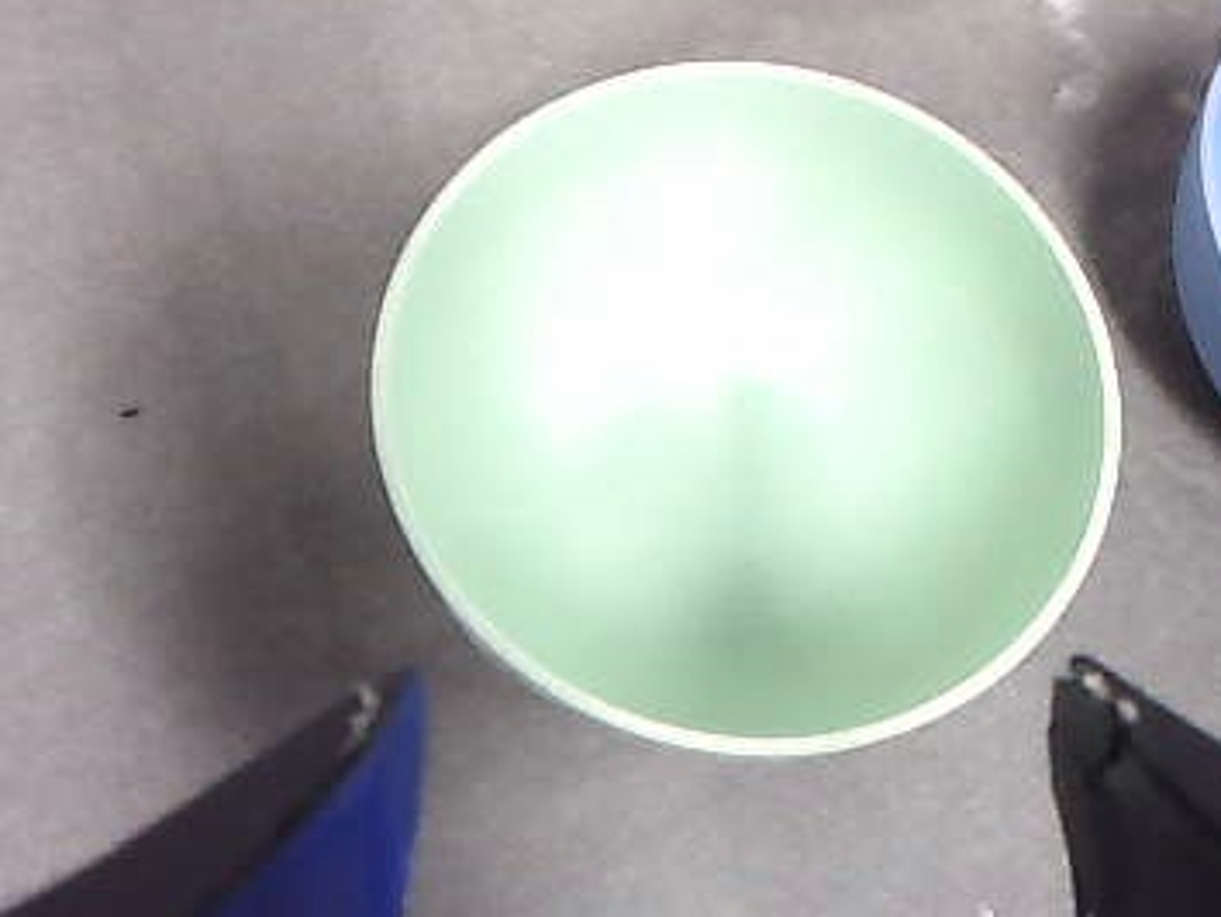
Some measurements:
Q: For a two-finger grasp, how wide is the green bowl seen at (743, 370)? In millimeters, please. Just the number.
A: 146
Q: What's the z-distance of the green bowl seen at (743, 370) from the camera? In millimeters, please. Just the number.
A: 390
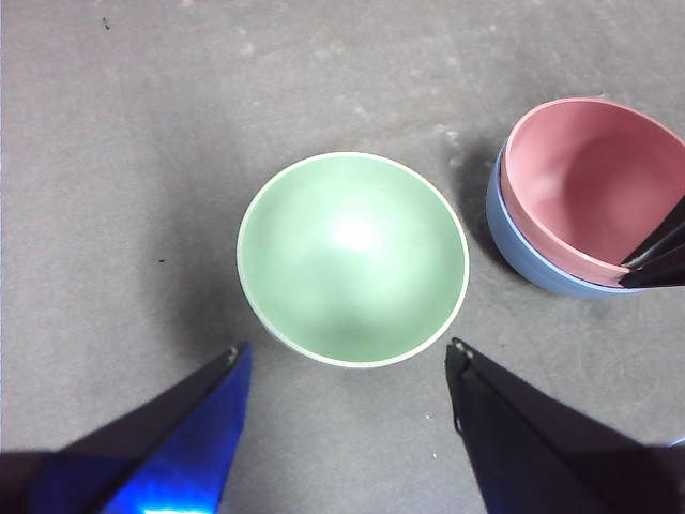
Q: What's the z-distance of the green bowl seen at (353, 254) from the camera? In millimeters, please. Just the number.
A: 389
